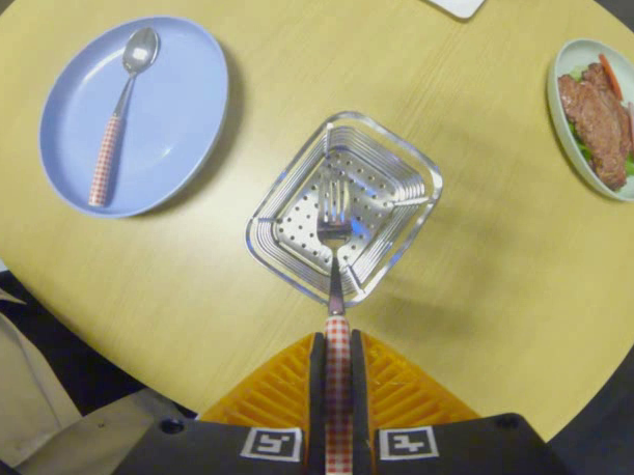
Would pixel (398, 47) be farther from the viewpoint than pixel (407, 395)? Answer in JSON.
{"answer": true}

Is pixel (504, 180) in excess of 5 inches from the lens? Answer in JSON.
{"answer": true}

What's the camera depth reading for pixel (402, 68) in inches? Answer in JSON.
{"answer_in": 10.5}

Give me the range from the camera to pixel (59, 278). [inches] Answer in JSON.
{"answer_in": 11.5}

